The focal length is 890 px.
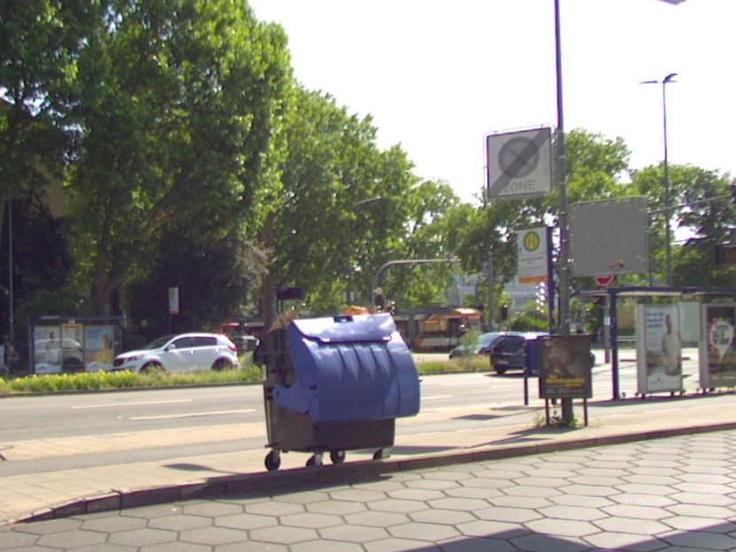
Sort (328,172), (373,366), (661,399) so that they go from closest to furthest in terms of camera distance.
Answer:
(373,366)
(661,399)
(328,172)

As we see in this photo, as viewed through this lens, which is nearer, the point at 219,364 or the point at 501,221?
the point at 219,364

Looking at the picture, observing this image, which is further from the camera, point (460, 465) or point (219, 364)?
point (219, 364)

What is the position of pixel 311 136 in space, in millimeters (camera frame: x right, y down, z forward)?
(-4056, -9368, 61985)

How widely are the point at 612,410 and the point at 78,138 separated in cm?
3034

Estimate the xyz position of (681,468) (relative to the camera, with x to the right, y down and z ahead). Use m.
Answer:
(2.93, 1.78, 8.97)

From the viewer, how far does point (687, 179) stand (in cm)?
7966

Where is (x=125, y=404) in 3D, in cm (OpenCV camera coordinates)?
(-591, 305, 2098)

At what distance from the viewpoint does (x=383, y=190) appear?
6509 cm

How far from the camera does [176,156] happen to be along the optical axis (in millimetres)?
38651

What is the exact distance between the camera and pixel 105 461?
10.1m

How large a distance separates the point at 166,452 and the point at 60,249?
127ft

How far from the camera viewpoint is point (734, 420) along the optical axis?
46.3 ft

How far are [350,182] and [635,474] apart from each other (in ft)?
186

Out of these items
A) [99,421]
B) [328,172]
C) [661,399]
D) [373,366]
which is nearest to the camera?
[373,366]

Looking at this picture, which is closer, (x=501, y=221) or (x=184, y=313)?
(x=184, y=313)

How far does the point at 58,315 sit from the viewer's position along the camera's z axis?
126ft

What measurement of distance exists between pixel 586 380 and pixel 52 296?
31091 mm

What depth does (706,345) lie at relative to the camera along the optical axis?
69.9 ft

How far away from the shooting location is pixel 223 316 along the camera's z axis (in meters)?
49.4

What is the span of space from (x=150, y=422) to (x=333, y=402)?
9.70 metres

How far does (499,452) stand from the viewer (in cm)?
968

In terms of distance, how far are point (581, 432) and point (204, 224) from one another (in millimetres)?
32923
